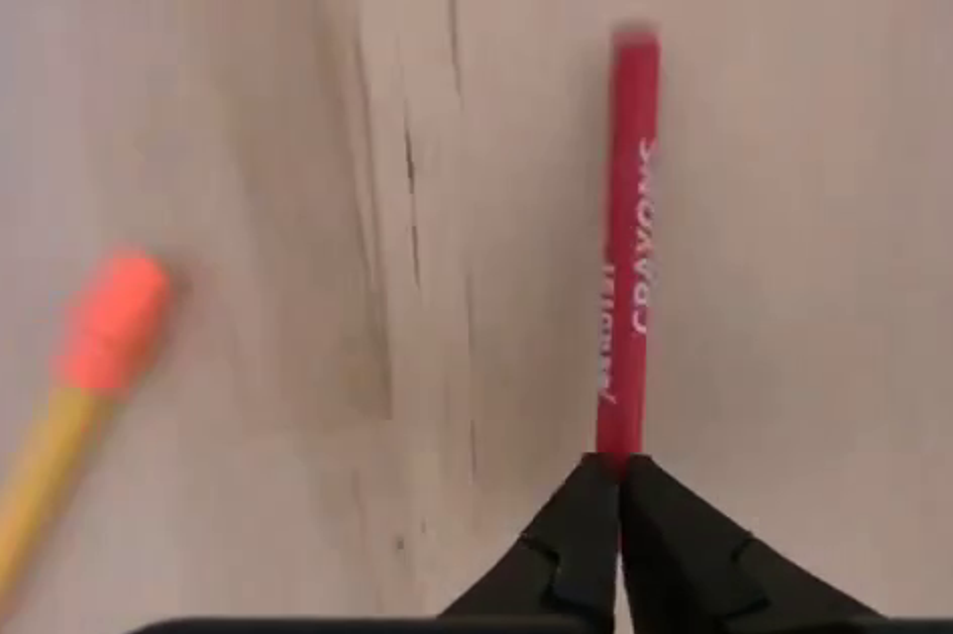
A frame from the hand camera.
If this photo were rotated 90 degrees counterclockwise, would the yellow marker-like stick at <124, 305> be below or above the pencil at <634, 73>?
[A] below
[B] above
[A]
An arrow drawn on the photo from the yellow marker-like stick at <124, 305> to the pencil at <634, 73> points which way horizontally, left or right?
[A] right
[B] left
[A]
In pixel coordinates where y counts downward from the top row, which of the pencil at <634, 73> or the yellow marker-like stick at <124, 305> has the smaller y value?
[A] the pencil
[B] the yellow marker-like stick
[A]
